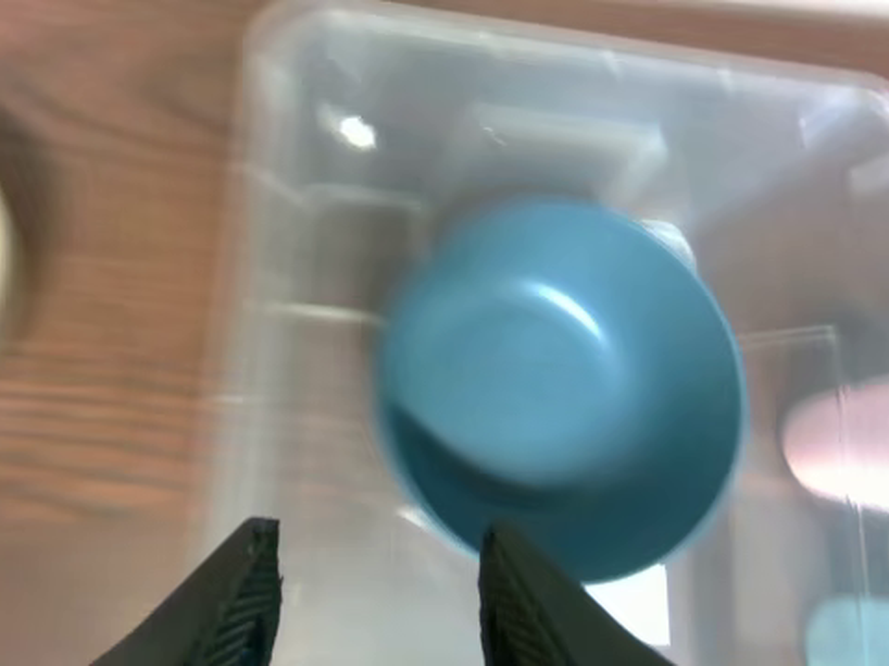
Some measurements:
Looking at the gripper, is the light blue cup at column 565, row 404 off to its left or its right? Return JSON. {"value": "right"}
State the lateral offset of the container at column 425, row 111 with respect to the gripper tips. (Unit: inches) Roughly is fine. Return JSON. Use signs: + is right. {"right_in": 1}
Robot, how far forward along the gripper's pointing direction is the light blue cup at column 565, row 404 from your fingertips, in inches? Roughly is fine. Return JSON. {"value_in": 8}
